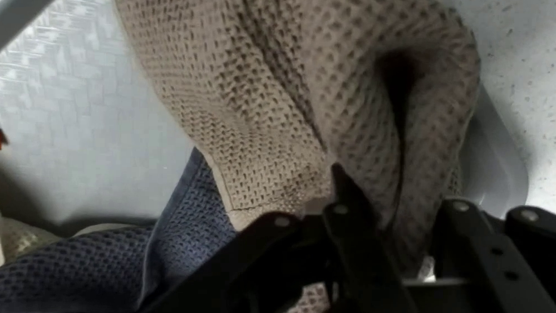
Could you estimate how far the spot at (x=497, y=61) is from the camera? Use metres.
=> 0.226 m
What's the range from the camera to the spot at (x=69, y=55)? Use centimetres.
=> 22.9 cm
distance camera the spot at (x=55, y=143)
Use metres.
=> 0.259 m
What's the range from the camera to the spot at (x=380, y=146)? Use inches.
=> 5.0 in
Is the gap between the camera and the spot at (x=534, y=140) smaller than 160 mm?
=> No
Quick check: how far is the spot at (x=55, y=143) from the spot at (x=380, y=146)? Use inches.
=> 8.4 in
